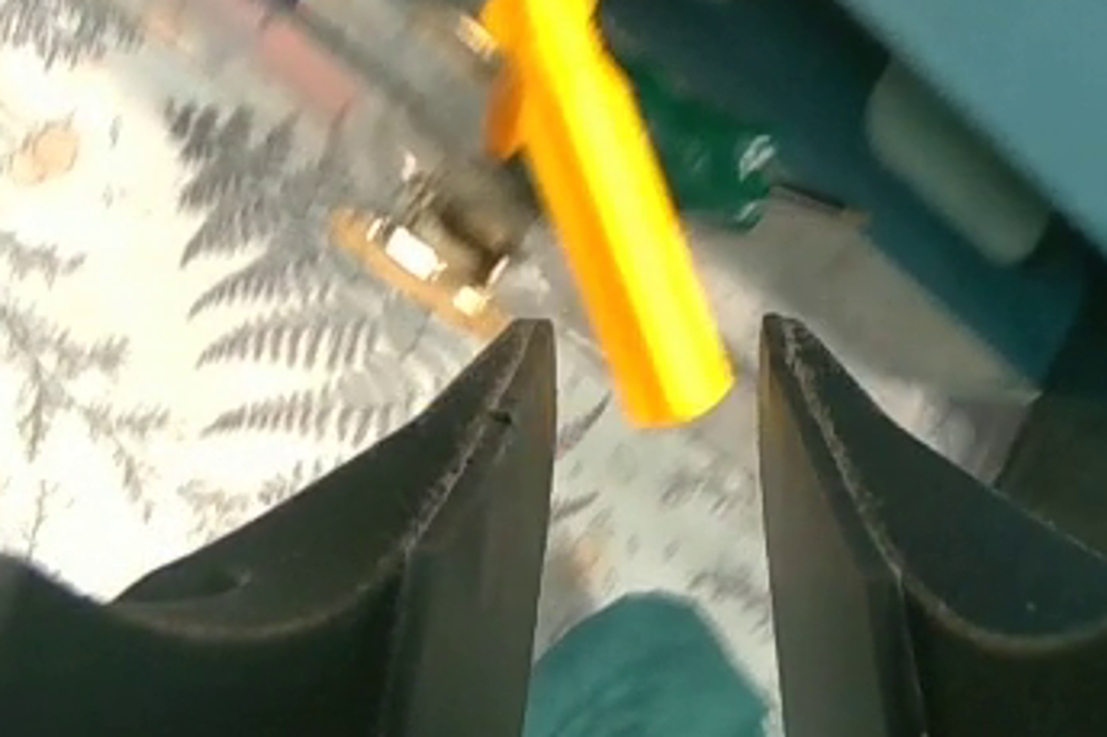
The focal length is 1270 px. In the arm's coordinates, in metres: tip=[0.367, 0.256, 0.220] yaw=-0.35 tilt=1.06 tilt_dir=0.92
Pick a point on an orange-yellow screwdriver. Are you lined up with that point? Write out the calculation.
Orange-yellow screwdriver: pixel (606, 207)
Going straight down, the gripper lands at: (300, 333)
Offset right in the image ~ 0.006 m
Offset up in the image ~ 0.019 m
Image right, in the arm's axes = (cos(yaw), sin(yaw)) = (cos(-0.35), sin(-0.35)) = (0.939, -0.343)
Image up, in the arm's axes = (-sin(yaw), cos(yaw)) = (0.343, 0.939)
Move = offset right * image right + offset up * image up = 0.006 * (0.939, -0.343) + 0.019 * (0.343, 0.939) = (0.012, 0.016) m
Goal = tip + move = (0.367, 0.256) + (0.012, 0.016) = (0.379, 0.272) m
Distance to move = sqrt(0.012**2 + 0.016**2) = 0.02000 m
Lined up (within 0.02 m)? 0.02000 >= 0.02, so no
